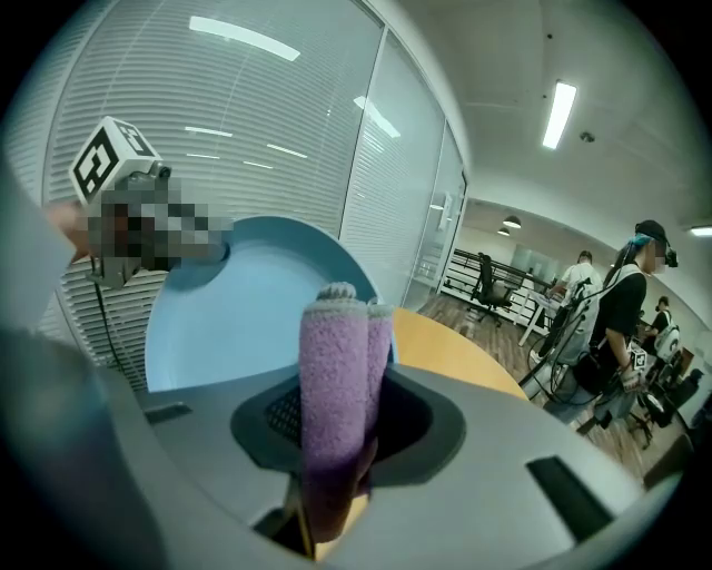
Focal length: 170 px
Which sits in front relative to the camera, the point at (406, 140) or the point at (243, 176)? the point at (243, 176)
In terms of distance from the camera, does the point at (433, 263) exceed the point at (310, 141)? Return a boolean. true
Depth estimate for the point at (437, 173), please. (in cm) 134.8 centimeters
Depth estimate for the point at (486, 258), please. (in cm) 221.8 centimeters
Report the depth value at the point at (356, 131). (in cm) 61.6 centimeters
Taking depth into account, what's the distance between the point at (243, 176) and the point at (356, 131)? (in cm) 54.3 centimeters
